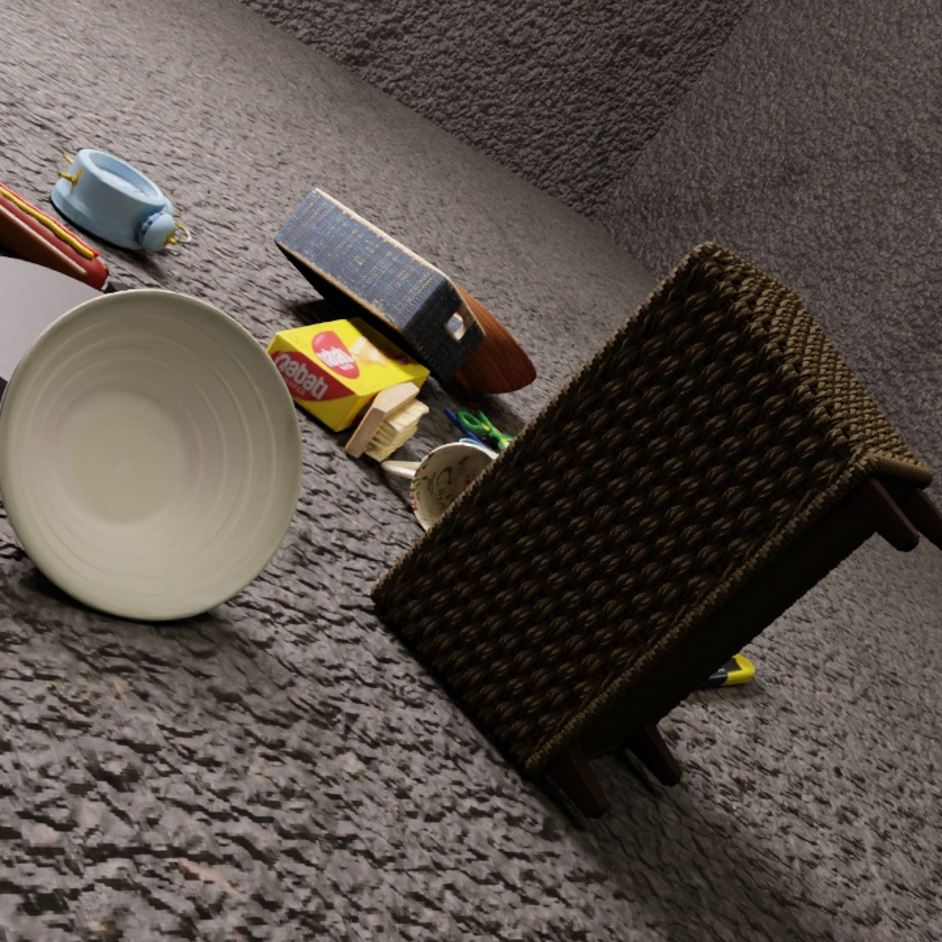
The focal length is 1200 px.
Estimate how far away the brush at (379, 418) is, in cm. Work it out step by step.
Opposite edges: (404, 382), (358, 458)
True span across the line of sight ≈ 7.5 cm
Apparent span = √((404 - 358)² + (458 - 382)²) = 89 px
Distance from the camera = focal length · true span / apparent span = 1200 · 7.5 / 89 = 101.1 cm
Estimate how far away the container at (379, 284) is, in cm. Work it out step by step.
Opposite edges: (289, 217), (475, 351)
True span across the line of sight ≈ 23.0 cm
Apparent span = √((475 - 289)² + (351 - 217)²) = 229 px
Distance from the camera = focal length · true span / apparent span = 1200 · 23.0 / 229 = 120.5 cm
